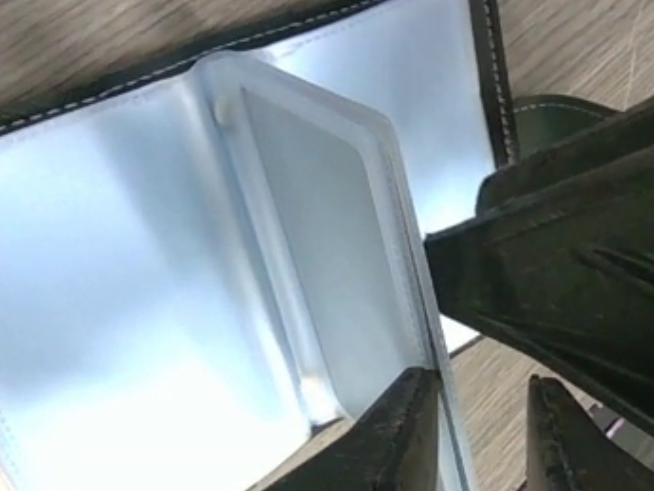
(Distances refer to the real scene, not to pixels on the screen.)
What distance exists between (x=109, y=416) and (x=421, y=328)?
8.1 centimetres

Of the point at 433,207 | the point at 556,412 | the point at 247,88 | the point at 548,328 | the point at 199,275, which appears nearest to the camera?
the point at 556,412

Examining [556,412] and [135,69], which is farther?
[135,69]

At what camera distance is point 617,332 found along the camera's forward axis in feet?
0.442

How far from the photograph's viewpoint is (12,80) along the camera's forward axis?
0.528 feet

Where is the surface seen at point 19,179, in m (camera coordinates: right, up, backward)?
(-0.055, 0.012, -0.164)

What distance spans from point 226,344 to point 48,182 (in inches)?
2.11

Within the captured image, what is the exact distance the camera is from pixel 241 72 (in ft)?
0.544

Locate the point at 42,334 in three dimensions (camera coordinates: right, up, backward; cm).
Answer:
(-5.4, -1.8, -17.4)

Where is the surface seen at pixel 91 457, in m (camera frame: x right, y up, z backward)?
(-0.050, -0.046, -0.188)

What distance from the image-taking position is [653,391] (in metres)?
0.134

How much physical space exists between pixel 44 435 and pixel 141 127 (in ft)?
0.218

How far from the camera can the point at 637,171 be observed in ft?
0.401

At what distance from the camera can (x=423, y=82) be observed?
0.202m

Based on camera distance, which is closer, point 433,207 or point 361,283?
point 361,283

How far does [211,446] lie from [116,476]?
0.86 inches

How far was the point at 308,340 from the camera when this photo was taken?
0.200 metres

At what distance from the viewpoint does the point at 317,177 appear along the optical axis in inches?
5.93

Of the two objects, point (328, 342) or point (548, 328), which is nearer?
point (548, 328)

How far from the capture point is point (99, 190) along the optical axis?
0.562ft

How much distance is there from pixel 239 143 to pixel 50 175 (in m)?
0.036

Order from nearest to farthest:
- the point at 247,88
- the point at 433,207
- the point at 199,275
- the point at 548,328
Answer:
the point at 548,328 → the point at 247,88 → the point at 199,275 → the point at 433,207
